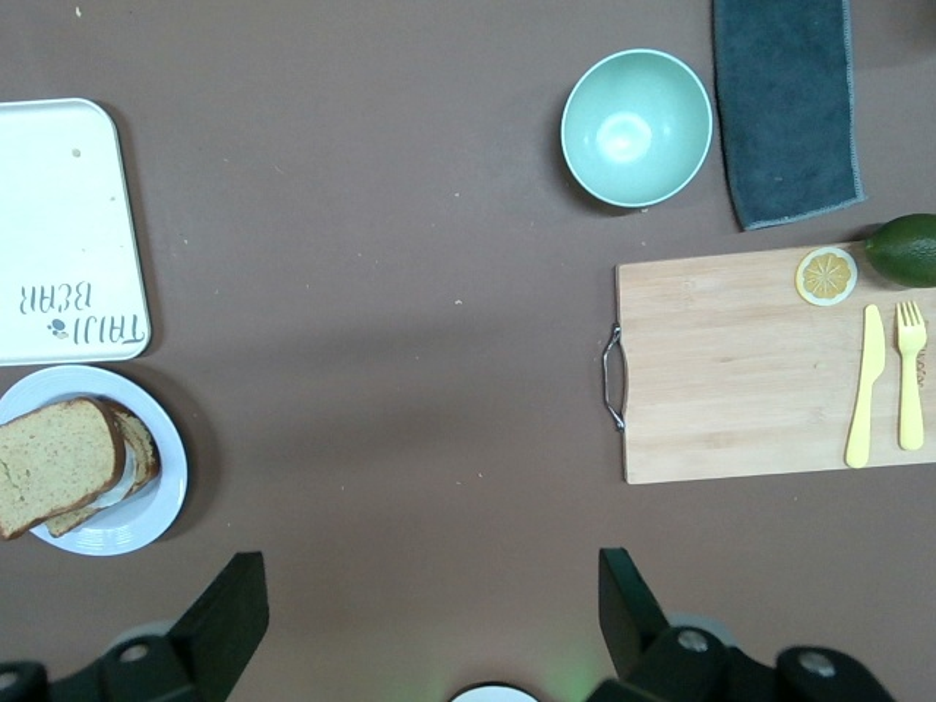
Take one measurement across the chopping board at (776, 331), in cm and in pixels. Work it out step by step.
Physical size ≈ 23.7 cm
Edge pixels: (771, 251), (785, 473)
Size in pixels = √((785 − 771)² + (473 − 251)²) = 222 px
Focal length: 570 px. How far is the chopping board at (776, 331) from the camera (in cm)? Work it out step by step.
Depth = focal length × physical size ÷ size in pixels = 570 × 23.7 ÷ 222 = 60.9 cm
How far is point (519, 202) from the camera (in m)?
0.566
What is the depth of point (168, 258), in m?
0.591
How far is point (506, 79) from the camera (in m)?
0.543
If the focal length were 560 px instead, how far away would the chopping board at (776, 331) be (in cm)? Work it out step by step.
Depth = focal length × physical size ÷ size in pixels = 560 × 23.7 ÷ 222 = 59.8 cm
